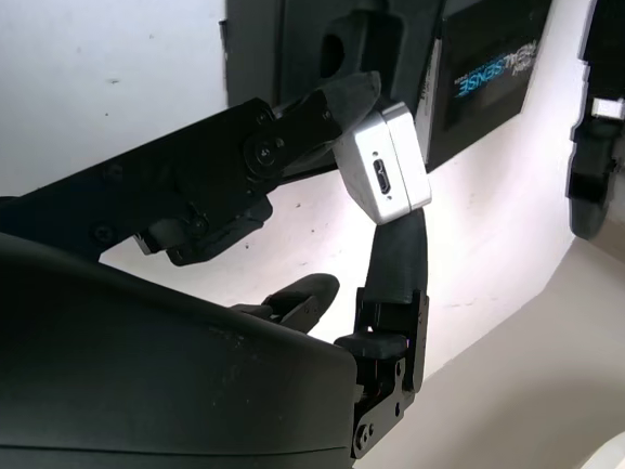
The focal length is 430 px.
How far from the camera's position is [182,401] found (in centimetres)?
6.2

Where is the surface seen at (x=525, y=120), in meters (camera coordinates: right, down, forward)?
(0.202, -0.107, 0.398)

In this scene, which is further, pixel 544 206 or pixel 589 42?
pixel 544 206

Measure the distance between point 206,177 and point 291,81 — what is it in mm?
91

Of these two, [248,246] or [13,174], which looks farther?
[248,246]

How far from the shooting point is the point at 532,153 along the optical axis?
17.85 inches

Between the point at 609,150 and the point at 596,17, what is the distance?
0.243 feet

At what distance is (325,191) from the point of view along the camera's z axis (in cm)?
27.3

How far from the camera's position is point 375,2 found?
166 millimetres

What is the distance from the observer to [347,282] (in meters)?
0.362

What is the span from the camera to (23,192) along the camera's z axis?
0.539ft

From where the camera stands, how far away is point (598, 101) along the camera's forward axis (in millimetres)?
244

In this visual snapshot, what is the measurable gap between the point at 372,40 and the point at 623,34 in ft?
0.422

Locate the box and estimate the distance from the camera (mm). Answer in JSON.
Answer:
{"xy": [346, 50], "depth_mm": 195}

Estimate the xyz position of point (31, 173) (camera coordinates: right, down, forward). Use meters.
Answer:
(-0.106, -0.023, 0.162)

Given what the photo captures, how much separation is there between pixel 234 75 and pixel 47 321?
0.150m

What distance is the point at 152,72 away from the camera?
167mm

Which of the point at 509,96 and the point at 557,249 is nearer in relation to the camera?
the point at 509,96
